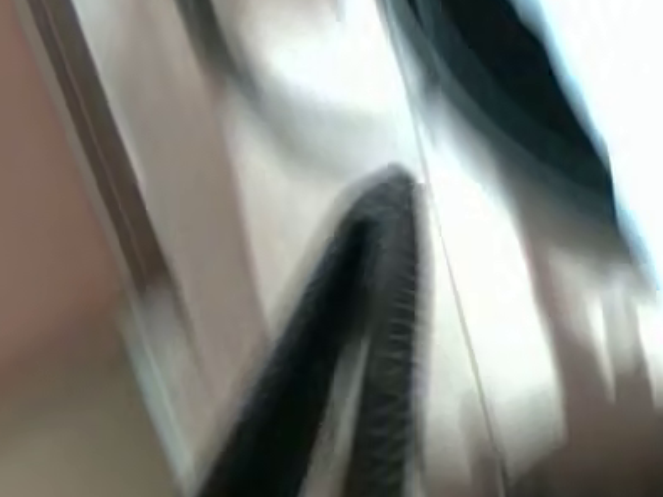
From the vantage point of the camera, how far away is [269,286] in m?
0.874

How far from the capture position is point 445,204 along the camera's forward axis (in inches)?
28.52

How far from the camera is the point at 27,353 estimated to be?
0.851 m

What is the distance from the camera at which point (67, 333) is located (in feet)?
2.877
